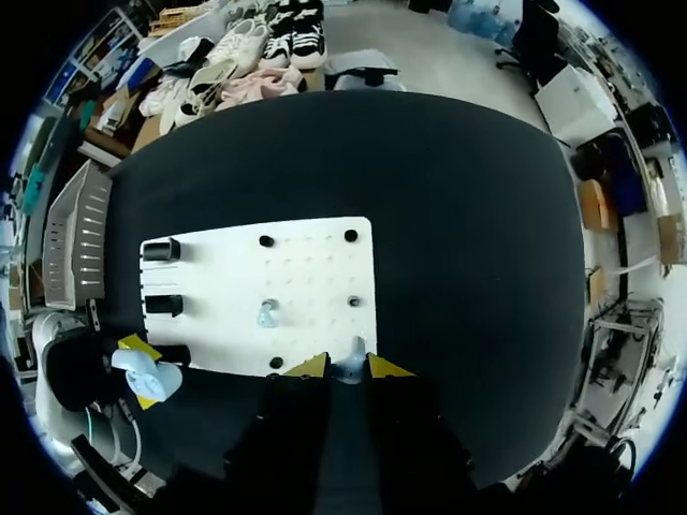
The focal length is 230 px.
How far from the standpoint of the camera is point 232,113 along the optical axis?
0.724 ft

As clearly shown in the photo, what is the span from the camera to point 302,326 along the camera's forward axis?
0.687 ft

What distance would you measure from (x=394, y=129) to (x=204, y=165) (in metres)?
0.234

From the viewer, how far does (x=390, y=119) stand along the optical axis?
22.2cm

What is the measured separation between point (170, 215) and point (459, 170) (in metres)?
0.359

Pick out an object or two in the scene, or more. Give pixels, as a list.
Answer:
- pale earbud [353,357]

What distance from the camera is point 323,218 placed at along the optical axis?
0.218 m

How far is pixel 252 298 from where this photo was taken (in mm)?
209

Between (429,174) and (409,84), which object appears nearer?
(429,174)

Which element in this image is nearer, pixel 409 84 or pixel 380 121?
pixel 380 121

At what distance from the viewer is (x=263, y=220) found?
218 millimetres

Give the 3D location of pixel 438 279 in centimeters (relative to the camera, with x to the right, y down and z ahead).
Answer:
(9.2, 1.0, 21.9)

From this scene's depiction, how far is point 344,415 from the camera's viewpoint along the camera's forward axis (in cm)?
21.7

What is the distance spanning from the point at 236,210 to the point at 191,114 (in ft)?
1.771

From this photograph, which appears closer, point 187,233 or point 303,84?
point 187,233

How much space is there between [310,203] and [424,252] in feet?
0.409

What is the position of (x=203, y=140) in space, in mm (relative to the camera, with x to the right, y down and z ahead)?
(-193, -173, 219)

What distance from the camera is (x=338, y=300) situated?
0.690ft
